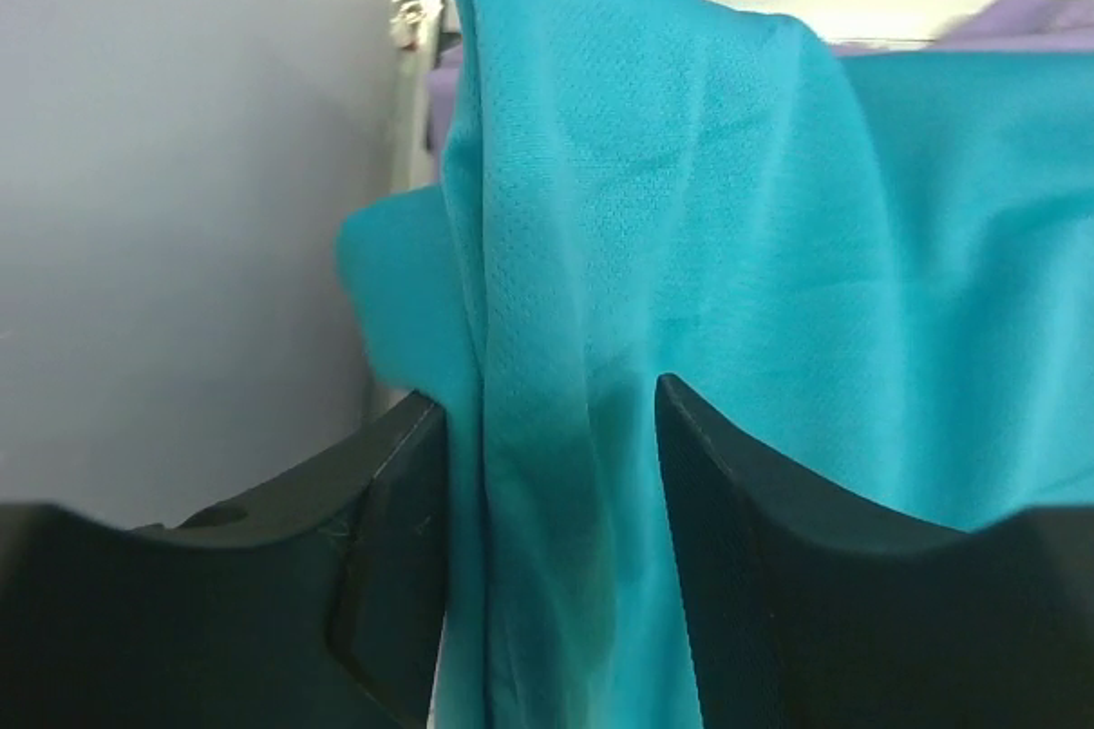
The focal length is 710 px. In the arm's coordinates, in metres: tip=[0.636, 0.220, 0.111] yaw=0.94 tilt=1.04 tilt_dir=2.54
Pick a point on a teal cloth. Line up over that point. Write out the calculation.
Teal cloth: at (890, 254)
Going straight down, the gripper lands at: (557, 387)
Gap right in the image ≈ 0.083 m
Gap up in the image ≈ 0.034 m
Image right, in the arm's axes = (cos(yaw), sin(yaw)) = (cos(0.94), sin(0.94)) = (0.590, 0.808)
Image up, in the arm's axes = (-sin(yaw), cos(yaw)) = (-0.808, 0.590)
Move = gap right * image right + gap up * image up = 0.083 * (0.590, 0.808) + 0.034 * (-0.808, 0.590) = (0.021, 0.087) m
Goal = tip + move = (0.636, 0.220) + (0.021, 0.087) = (0.657, 0.307) m
Length of the move = sqrt(0.021^2 + 0.087^2) = 0.089 m
Already lined up (within 0.02 m)? 0.089 >= 0.02, so no
